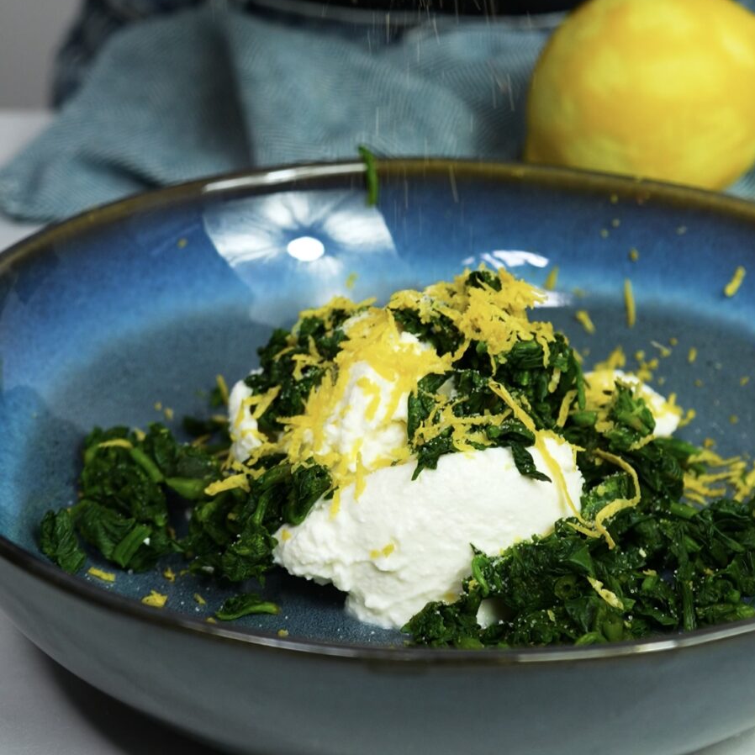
<question>Can you tell me which is farther away, the cooked spinach leaf at (245,607) or the whole lemon?</question>
<answer>the whole lemon</answer>
<question>I'd like the distance from the camera to the spot at pixel (487,29). Roughly is fine.</question>
<answer>81 cm</answer>
<question>How far away from the viewer does the spot at pixel (434,314) sit? Roughly is fine.</question>
<answer>50 cm</answer>
<question>If you stretched a string from the whole lemon at (658,84) straight to the cooked spinach leaf at (245,607), how long would it be? Roughly is fine.</question>
<answer>26 cm</answer>
